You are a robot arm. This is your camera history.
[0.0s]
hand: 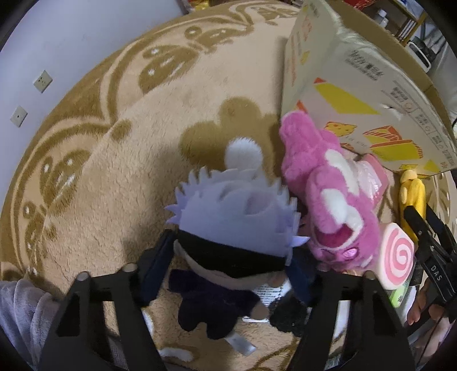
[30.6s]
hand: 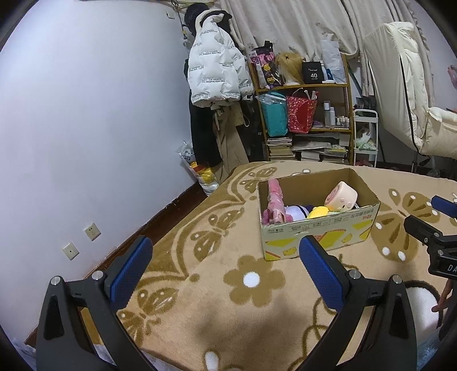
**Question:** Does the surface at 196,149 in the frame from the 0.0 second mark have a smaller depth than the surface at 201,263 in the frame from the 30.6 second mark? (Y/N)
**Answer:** Y

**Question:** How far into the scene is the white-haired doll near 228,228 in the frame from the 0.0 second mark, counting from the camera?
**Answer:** 3.2 inches

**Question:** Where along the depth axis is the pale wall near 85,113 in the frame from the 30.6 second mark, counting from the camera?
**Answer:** 28.7 inches

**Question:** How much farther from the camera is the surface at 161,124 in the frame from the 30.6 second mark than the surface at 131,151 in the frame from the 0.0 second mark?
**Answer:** 42.1 inches

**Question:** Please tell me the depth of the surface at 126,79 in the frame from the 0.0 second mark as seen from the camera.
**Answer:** 6.6 inches

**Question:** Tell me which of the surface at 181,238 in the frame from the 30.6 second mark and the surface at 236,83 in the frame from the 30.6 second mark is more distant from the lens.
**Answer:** the surface at 236,83 in the frame from the 30.6 second mark

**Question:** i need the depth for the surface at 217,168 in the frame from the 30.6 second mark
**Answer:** 53.9 inches

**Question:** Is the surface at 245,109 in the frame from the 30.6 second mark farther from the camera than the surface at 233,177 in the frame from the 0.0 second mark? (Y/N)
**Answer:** Y

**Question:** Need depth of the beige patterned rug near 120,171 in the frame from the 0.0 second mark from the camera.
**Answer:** 5.0 inches

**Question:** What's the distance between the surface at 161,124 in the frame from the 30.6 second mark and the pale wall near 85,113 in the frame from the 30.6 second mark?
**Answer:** 23.3 inches

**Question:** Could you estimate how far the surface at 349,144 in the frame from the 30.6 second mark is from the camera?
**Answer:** 42.0 inches

